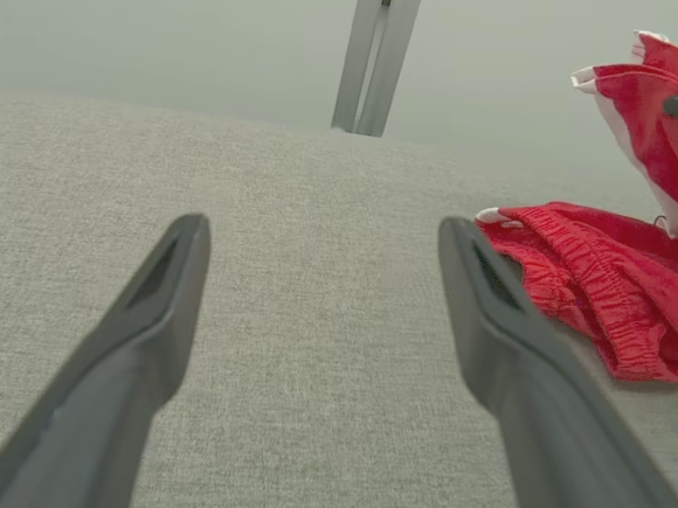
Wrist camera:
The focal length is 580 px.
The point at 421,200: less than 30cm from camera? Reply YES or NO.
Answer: NO
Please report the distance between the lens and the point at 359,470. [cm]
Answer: About 23.1cm
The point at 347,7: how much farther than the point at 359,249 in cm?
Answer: About 38.5cm
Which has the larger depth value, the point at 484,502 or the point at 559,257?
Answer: The point at 559,257
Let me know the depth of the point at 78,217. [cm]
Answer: About 31.0cm
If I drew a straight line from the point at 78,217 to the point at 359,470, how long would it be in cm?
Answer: About 20.1cm
